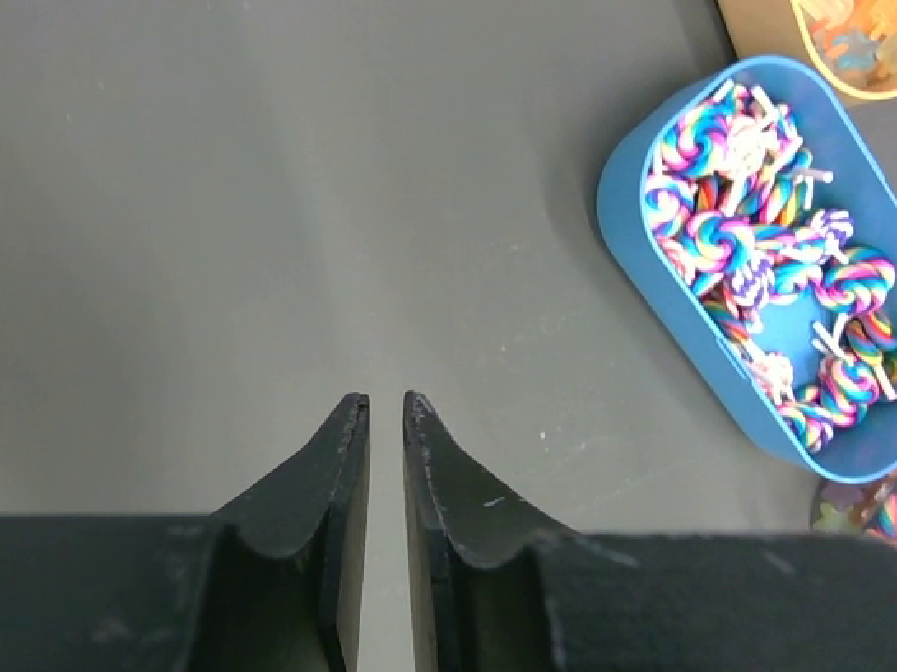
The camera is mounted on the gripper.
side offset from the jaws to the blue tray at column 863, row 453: 22.3 centimetres to the right
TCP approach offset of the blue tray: 6.6 centimetres
